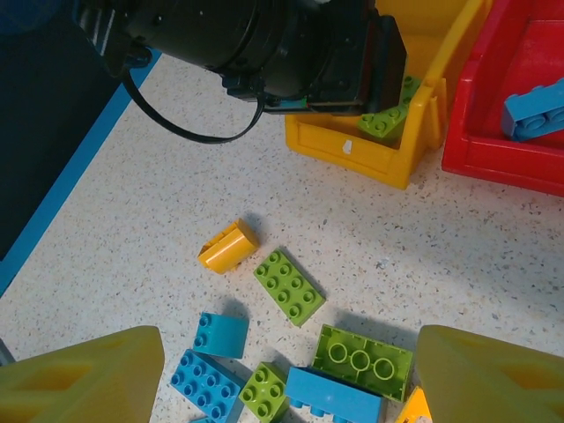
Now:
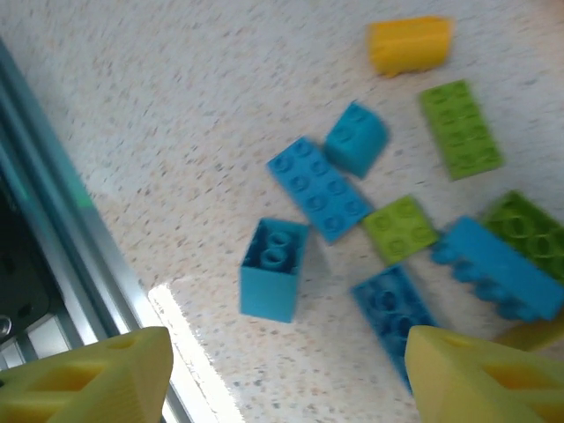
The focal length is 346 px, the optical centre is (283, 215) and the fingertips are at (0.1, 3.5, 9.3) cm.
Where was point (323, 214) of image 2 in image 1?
[210, 407]
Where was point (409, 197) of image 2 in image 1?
[269, 359]
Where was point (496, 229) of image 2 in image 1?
[319, 366]
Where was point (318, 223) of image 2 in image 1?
[209, 415]
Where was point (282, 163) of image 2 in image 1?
[176, 378]
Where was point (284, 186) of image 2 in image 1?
[183, 394]
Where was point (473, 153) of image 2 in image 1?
[299, 302]
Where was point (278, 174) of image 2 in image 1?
[178, 387]
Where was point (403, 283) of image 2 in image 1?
out of view
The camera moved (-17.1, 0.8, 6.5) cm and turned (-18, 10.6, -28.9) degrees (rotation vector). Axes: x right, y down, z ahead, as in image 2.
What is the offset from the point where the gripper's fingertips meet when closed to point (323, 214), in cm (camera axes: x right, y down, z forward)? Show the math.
In image 1: (210, 407)
Lens distortion: small
With the camera's turn undone = (210, 407) rotated by (18, -10.6, 28.9) degrees = (95, 224)
Disparity in x = 95 - 323 = -228 px
Pixels from centre = 95 - 283 = -188 px
Depth = (focal length × move right - pixels from centre × move ahead) / disparity = (346 × (-17.1) - (-188) × 6.5) / (-228) = (-5916.6 - (-1222)) / (-228) = -4694.6 / (-228) = 20.6 cm
Right of the camera = (x - centre x) × depth / focal length = (323 - 283) × 20.6 / 346 = 2.4 cm
Down from the camera = (y - centre y) × depth / focal length = (214 - 215) × 20.6 / 346 = -0.1 cm
Offset = (right, down, depth) - fingertips = (2.4, -0.1, 20.6) - (0.1, 3.5, 9.3) = (2.3, -3.6, 11.3) cm
Between the fingers? no
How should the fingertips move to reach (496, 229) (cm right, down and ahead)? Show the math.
In image 1: (319, 366)
Lens distortion: small
With the camera's turn undone = (319, 366) rotated by (18, -10.6, 28.9) degrees = (210, 237)
Disparity in x = 210 - 496 = -286 px
Pixels from centre = 210 - 283 = -73 px
Depth = (focal length × move right - pixels from centre × move ahead) / disparity = (346 × (-17.1) - (-73) × 6.5) / (-286) = (-5916.6 - (-474.5)) / (-286) = -5442.1 / (-286) = 19.0 cm
Right of the camera = (x - centre x) × depth / focal length = (496 - 283) × 19.0 / 346 = 11.7 cm
Down from the camera = (y - centre y) × depth / focal length = (229 - 215) × 19.0 / 346 = 0.8 cm
Offset = (right, down, depth) - fingertips = (11.7, 0.8, 19.0) - (0.1, 3.5, 9.3) = (11.6, -2.7, 9.7) cm
Between the fingers? no
